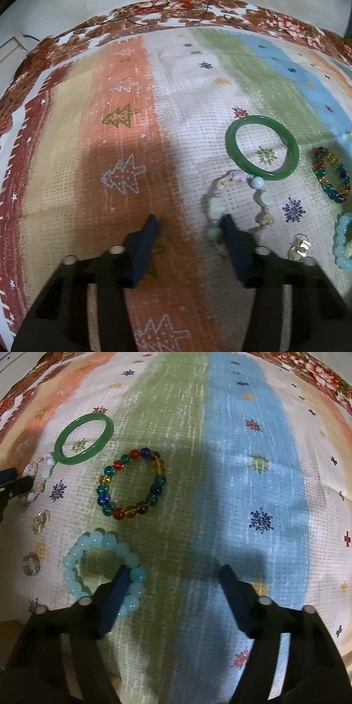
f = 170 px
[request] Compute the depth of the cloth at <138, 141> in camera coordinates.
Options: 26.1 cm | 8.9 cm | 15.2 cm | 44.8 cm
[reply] 15.2 cm
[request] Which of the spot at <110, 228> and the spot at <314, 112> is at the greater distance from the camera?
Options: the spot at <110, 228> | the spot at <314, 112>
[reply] the spot at <314, 112>
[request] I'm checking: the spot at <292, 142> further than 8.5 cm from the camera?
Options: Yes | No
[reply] Yes
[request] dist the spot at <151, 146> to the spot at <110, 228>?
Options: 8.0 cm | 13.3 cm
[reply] 8.0 cm
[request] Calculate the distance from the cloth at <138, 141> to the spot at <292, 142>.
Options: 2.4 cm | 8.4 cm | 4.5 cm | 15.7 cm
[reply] 15.7 cm
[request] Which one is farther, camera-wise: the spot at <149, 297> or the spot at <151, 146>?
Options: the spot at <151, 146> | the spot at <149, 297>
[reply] the spot at <151, 146>
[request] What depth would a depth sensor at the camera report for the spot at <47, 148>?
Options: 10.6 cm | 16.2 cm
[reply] 16.2 cm
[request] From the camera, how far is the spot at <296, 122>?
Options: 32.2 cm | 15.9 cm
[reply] 15.9 cm
